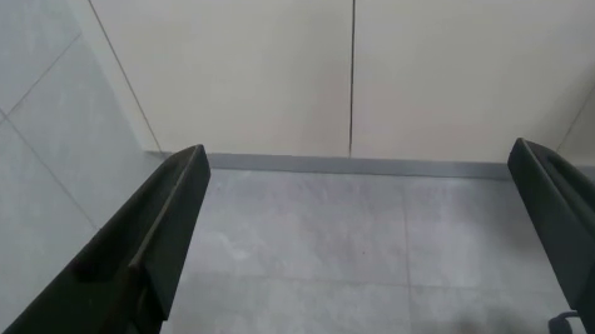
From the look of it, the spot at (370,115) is 31 inches from the camera.
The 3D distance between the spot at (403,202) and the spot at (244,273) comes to 15 inches.
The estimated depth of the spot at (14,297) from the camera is 23 inches.
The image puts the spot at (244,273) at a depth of 33 inches.
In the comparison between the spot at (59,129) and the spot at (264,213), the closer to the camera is the spot at (59,129).
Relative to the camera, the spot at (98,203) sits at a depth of 30 inches.
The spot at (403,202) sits 37 inches from the camera.
